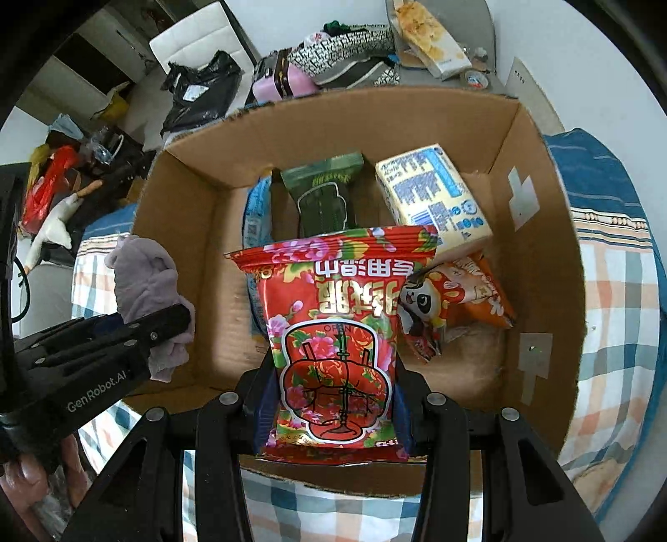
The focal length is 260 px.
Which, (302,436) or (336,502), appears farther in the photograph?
(336,502)

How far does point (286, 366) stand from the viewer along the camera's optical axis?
96 millimetres

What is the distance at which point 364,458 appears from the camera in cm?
9.0

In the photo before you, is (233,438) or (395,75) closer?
(233,438)

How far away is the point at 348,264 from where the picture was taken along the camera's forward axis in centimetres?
9.2

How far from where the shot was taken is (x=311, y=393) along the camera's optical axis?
9.5 cm

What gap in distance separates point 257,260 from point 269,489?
0.292 metres

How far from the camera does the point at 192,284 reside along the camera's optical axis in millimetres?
222

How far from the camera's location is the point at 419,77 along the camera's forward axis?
2.078 ft

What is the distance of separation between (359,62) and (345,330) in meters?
0.840

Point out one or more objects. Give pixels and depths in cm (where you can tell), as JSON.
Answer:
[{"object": "orange panda pack", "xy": [455, 304]}, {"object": "red flowered tissue pack", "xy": [334, 334], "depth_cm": 9.3}, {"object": "box", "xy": [542, 292]}]

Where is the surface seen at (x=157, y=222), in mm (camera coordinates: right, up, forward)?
(-151, 48, 178)

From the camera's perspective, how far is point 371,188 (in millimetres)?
222

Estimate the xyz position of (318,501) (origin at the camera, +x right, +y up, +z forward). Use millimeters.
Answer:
(-22, -250, 218)

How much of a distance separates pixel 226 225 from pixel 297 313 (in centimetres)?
19.6

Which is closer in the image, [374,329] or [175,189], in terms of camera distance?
[374,329]

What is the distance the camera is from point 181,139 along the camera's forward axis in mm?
171

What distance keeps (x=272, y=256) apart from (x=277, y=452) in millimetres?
82
